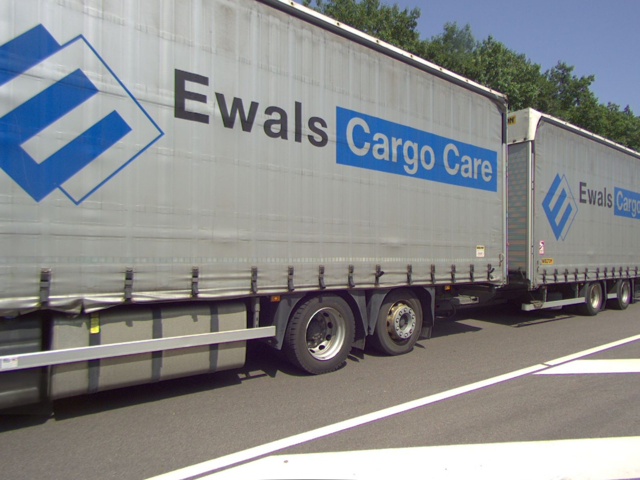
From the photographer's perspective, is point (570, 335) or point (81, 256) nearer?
point (81, 256)

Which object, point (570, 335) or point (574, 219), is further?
point (574, 219)

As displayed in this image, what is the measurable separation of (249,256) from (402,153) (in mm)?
2597

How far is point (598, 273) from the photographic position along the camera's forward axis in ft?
30.2

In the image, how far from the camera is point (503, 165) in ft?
22.5

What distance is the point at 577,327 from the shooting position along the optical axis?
24.2ft

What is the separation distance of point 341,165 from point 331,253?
1.01 meters

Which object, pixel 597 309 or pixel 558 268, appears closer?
pixel 558 268

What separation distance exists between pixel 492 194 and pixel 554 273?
8.79ft

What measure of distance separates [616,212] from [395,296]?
7943 mm

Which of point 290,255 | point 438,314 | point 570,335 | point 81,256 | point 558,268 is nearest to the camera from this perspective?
point 81,256

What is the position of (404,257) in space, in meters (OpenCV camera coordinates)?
(1.14, 0.22, 5.35)

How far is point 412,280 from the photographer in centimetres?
544

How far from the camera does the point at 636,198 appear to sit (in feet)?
35.6

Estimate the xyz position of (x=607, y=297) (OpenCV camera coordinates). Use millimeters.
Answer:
(7303, 1396, 10202)

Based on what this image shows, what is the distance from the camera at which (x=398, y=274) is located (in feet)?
17.4

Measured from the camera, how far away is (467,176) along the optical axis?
632 cm

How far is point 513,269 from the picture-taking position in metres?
7.04

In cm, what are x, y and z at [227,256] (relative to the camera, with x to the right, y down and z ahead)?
(-93, 16, 392)

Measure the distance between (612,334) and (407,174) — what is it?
4604 millimetres

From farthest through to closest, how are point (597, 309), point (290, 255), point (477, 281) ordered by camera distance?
point (597, 309)
point (477, 281)
point (290, 255)

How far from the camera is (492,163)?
21.2ft

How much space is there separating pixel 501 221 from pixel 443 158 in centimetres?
177
